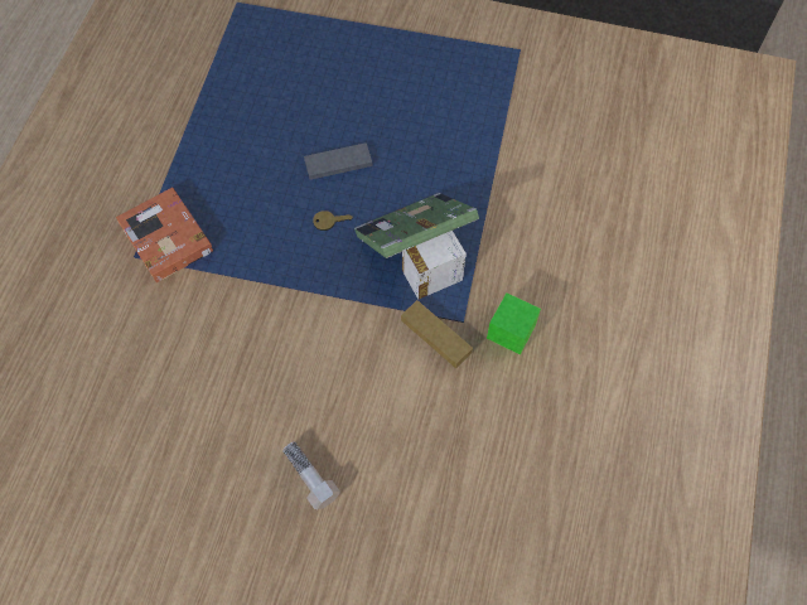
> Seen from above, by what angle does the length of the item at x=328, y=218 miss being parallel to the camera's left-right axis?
1°
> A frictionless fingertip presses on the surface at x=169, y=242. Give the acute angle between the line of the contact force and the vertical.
0°
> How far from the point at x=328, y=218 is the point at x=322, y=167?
6.6 cm
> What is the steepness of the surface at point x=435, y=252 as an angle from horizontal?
0°
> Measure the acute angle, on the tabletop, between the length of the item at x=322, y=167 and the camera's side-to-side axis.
15°
